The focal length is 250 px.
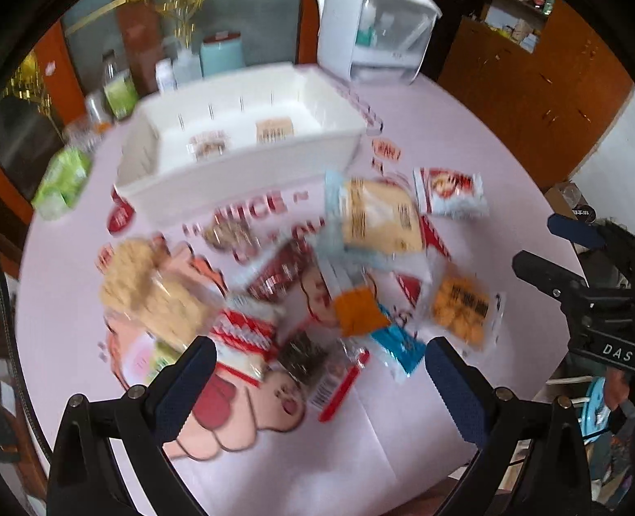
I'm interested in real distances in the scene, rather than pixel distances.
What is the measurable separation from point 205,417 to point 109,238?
0.276 m

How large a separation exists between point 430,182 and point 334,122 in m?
0.172

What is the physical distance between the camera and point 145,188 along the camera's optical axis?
216mm

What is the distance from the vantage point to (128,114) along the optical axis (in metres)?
0.389

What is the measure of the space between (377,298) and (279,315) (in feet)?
0.357

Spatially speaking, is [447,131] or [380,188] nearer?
[380,188]

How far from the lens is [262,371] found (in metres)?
0.210

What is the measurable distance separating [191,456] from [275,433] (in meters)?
0.097

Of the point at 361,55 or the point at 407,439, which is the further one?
the point at 361,55

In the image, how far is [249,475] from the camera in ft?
0.565

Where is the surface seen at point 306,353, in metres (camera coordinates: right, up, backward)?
(-0.010, -0.087, -0.220)

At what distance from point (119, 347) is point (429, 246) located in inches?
15.44

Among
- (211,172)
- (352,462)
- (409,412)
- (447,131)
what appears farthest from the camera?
(447,131)

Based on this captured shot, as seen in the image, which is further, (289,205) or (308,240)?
(289,205)

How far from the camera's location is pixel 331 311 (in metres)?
0.260

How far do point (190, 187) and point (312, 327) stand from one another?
0.675 ft

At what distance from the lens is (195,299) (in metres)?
0.225

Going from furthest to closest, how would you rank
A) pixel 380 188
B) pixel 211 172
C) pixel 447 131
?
pixel 447 131 > pixel 380 188 > pixel 211 172

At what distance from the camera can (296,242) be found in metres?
0.274

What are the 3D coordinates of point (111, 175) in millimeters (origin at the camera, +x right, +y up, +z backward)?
(-374, 156, -326)

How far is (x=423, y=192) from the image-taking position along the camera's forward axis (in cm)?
34.1

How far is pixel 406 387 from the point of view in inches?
8.97

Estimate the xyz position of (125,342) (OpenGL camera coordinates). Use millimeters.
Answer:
(-221, -94, -216)
